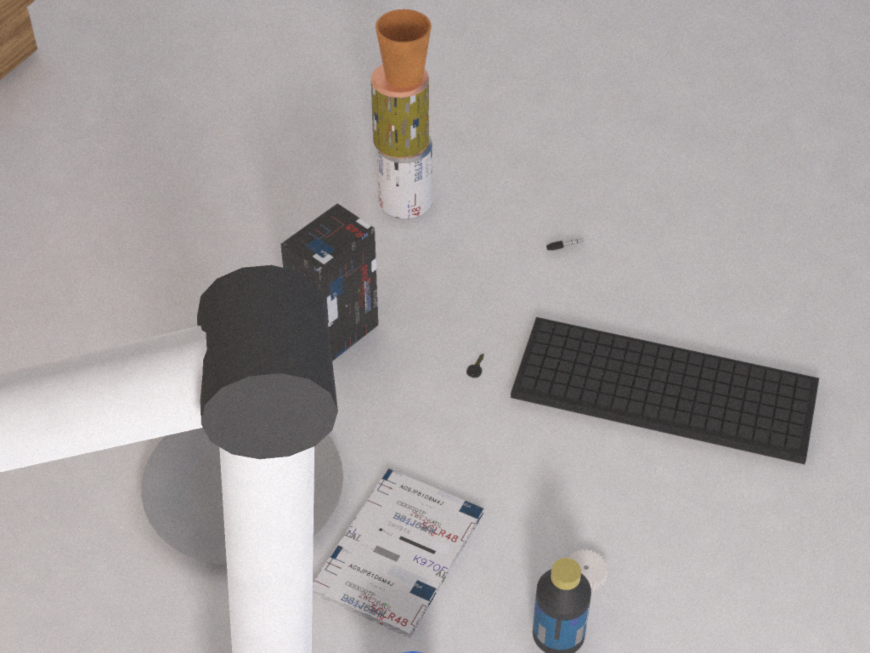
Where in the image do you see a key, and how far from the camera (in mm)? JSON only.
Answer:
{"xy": [475, 368], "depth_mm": 1871}

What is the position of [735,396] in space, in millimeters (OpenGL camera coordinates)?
(364, -85, -1825)

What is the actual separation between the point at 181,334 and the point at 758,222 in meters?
1.177

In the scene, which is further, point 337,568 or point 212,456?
point 212,456

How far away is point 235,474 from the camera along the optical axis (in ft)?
3.657

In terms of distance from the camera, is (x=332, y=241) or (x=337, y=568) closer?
(x=337, y=568)

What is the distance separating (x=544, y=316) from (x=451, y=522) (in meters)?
0.347

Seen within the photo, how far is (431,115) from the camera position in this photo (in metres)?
2.199

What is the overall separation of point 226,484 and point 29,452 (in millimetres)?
149

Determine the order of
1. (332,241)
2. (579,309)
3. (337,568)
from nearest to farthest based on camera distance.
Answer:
(337,568), (332,241), (579,309)

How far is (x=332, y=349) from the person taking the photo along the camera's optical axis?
1.868m

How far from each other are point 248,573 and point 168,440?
60.2 cm

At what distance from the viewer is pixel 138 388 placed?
41.17 inches

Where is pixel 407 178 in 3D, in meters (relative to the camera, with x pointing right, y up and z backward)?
(-0.036, 0.196, -1.992)

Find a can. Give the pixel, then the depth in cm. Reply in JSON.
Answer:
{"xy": [399, 116], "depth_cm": 191.4}

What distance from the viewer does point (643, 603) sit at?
65.03 inches

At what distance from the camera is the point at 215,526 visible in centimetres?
171.3

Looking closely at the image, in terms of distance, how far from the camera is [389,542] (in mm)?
1692

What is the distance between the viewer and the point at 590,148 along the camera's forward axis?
215.1 centimetres
